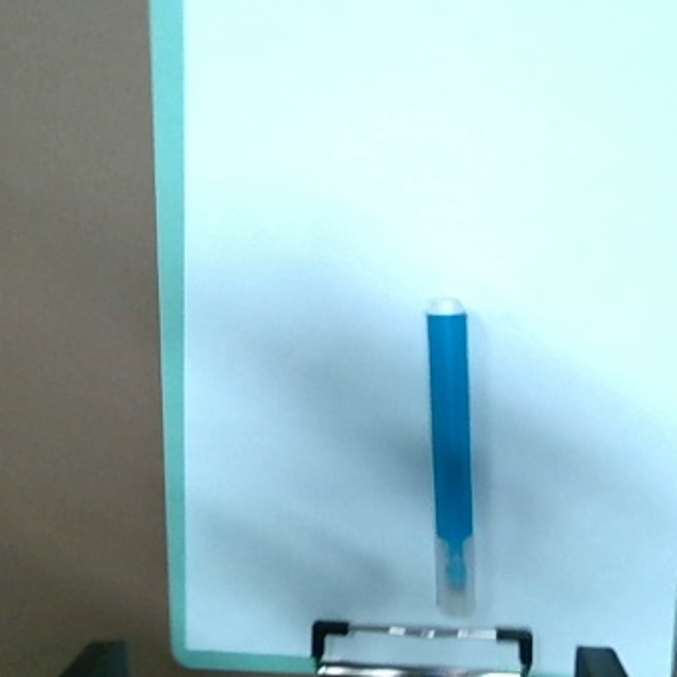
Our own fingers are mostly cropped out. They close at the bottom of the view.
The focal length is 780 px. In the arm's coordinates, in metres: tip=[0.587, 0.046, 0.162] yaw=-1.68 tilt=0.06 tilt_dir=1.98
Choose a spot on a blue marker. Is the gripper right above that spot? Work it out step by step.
Blue marker: at (448, 322)
Where the gripper would land: (402, 469)
Error right in the picture ≈ 0.019 m
Error up in the picture ≈ 0.061 m
Picture right, in the arm's axes = (cos(yaw), sin(yaw)) = (cos(-1.68), sin(-1.68)) = (-0.109, -0.994)
Picture up, in the arm's axes = (-sin(yaw), cos(yaw)) = (0.994, -0.109)
Move = error right × picture right + error up × picture up = 0.019 × (-0.109, -0.994) + 0.061 × (0.994, -0.109) = (0.059, -0.026) m
Goal = tip + move = (0.587, 0.046) + (0.059, -0.026) = (0.646, 0.020) m
Distance to move = √(0.059² + (-0.026)²) = 0.064 m
Lined up (within 0.02 m)? 0.064 ≥ 0.02, so no
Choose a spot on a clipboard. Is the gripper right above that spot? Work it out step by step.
Clipboard: at (408, 115)
Where the gripper would land: (402, 469)
Error right in the picture ≈ 0.005 m
Error up in the picture ≈ 0.142 m
Picture right, in the arm's axes = (cos(yaw), sin(yaw)) = (cos(-1.68), sin(-1.68)) = (-0.109, -0.994)
Picture up, in the arm's axes = (-sin(yaw), cos(yaw)) = (0.994, -0.109)
Move = error right × picture right + error up × picture up = 0.005 × (-0.109, -0.994) + 0.142 × (0.994, -0.109) = (0.141, -0.020) m
Goal = tip + move = (0.587, 0.046) + (0.141, -0.020) = (0.728, 0.026) m
Distance to move = √(0.141² + (-0.020)²) = 0.142 m
Lined up (within 0.02 m)? 0.142 ≥ 0.02, so no
